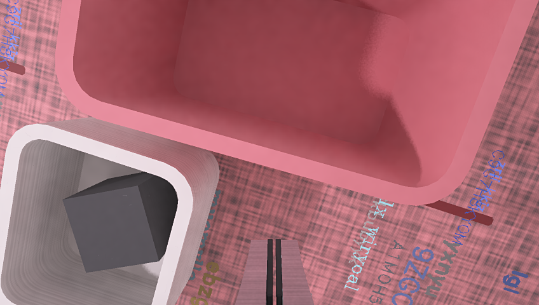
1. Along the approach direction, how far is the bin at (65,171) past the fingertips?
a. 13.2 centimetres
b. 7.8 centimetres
b
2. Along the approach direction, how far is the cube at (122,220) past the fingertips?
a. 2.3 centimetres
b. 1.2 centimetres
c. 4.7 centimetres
c
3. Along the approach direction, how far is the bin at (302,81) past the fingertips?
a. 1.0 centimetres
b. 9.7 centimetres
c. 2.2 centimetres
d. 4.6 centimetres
b
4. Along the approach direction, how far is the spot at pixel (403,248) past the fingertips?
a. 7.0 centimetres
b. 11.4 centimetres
a
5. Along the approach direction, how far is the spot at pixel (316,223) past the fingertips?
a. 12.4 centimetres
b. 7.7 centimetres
b
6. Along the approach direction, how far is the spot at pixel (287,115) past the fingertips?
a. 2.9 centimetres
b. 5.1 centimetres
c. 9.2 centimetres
c
